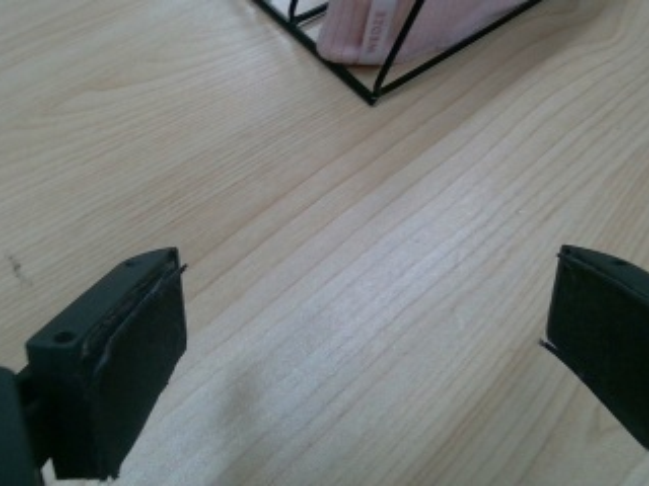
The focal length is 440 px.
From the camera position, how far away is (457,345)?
15.0 cm

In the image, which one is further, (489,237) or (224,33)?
(224,33)

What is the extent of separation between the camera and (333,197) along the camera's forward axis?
0.175 meters

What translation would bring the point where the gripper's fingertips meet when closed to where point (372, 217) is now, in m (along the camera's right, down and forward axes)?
(0.010, -0.017, 0.058)

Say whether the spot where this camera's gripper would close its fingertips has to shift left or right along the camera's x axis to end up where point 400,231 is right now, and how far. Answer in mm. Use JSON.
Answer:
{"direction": "right", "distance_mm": 21}

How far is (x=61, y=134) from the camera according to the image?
0.611 feet

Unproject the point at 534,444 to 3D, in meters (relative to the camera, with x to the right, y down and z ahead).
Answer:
(0.065, 0.062, 0.136)

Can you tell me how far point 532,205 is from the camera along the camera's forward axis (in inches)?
6.94

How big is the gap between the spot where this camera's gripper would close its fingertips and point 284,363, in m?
0.050

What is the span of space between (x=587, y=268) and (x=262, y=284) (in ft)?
0.339

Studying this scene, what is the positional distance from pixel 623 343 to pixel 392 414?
3.07 inches

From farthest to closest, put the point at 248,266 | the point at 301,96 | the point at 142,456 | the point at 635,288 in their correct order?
1. the point at 301,96
2. the point at 248,266
3. the point at 142,456
4. the point at 635,288

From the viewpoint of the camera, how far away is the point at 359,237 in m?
0.168

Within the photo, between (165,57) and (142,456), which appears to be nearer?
(142,456)

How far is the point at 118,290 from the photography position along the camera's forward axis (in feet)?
0.247

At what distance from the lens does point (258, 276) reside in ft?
0.522

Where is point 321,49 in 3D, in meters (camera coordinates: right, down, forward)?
(-0.001, -0.089, 0.203)

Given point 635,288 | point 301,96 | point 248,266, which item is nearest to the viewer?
point 635,288

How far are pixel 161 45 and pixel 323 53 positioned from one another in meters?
0.080

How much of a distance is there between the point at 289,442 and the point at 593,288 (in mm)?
96

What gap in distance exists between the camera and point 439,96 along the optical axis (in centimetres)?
20.2

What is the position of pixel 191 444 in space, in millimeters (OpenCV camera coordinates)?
(-41, 62, 133)

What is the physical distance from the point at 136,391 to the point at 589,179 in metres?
0.186

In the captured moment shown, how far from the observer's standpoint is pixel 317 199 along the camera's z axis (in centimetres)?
17.5

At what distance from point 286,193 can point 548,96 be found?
132 millimetres

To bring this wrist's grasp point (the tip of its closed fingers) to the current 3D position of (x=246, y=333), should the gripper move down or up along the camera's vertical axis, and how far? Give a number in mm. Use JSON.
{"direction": "down", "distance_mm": 23}

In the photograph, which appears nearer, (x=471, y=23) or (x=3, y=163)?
(x=3, y=163)
